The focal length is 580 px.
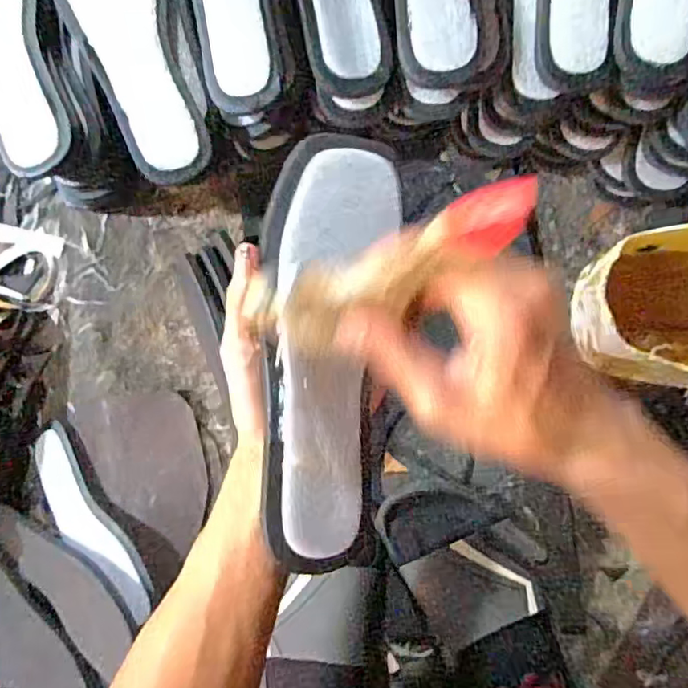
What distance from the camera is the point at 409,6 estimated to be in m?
0.44

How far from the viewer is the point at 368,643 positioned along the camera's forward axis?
0.50m

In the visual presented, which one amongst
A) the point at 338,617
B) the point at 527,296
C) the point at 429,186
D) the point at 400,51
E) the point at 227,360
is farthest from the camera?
the point at 429,186

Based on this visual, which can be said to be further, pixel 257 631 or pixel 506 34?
pixel 506 34

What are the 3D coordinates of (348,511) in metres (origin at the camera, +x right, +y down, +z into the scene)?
(0.001, 0.093, 0.329)

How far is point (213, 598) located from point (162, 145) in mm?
350

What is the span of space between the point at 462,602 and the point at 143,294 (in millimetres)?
437

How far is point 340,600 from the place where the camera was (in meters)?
0.51

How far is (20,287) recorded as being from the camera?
2.178 ft

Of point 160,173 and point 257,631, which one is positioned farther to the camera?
point 160,173

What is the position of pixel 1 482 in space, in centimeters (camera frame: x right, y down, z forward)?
(-36.4, 14.6, 60.4)

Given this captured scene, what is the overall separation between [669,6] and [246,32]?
327 millimetres

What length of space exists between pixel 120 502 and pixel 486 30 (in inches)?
21.58

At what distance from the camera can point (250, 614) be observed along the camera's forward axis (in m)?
0.34

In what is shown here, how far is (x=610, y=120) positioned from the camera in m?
0.52

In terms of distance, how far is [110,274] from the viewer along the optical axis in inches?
24.69

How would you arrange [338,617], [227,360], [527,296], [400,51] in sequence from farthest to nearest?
[338,617] → [400,51] → [227,360] → [527,296]

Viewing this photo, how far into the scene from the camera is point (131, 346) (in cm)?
61.9

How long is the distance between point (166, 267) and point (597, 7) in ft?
1.53

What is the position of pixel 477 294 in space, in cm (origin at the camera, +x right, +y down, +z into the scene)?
(5.5, -2.1, 24.7)

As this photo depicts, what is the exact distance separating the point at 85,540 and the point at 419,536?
1.081 feet

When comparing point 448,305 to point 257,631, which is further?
point 257,631

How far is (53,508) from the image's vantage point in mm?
603
